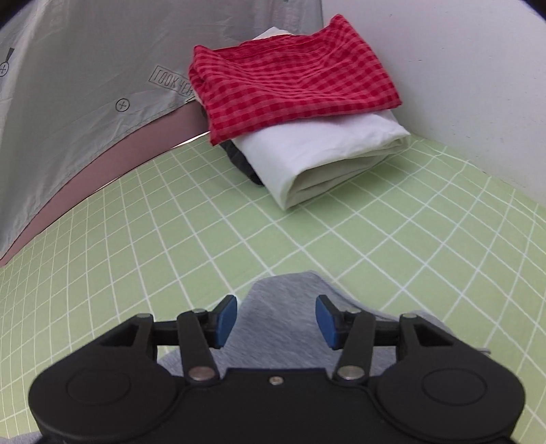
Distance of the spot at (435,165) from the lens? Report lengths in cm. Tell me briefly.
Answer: The depth is 30.7 cm.
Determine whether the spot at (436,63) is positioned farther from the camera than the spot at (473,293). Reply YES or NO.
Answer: YES.
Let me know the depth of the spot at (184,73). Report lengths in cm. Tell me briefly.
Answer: Roughly 38.8 cm from the viewpoint.
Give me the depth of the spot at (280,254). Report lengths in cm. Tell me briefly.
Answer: Estimated at 23.1 cm.
